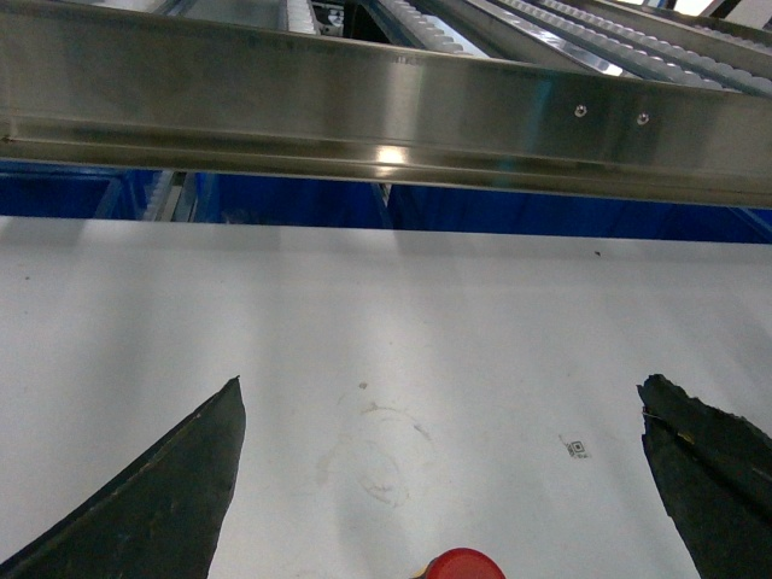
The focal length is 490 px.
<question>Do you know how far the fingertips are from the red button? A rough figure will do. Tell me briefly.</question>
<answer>Around 15 cm to the red button.</answer>
